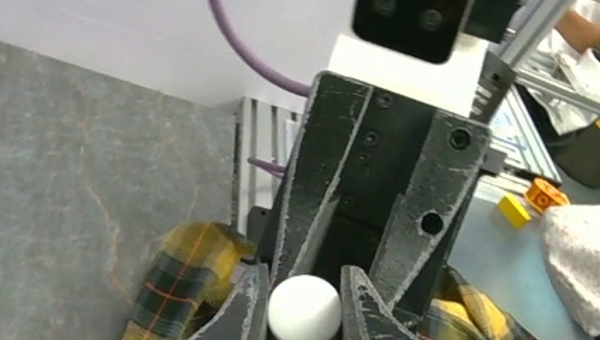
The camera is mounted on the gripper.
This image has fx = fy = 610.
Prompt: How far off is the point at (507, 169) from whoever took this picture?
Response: 103.5 centimetres

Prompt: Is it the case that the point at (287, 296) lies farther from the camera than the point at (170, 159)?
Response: No

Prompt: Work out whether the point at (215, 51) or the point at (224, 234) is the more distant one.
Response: The point at (215, 51)

